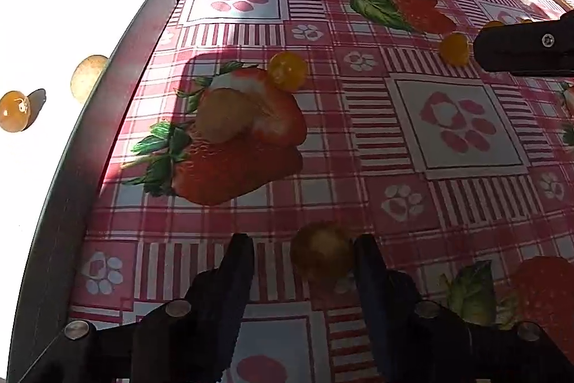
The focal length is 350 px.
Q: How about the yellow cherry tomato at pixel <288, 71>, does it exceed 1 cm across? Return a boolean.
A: true
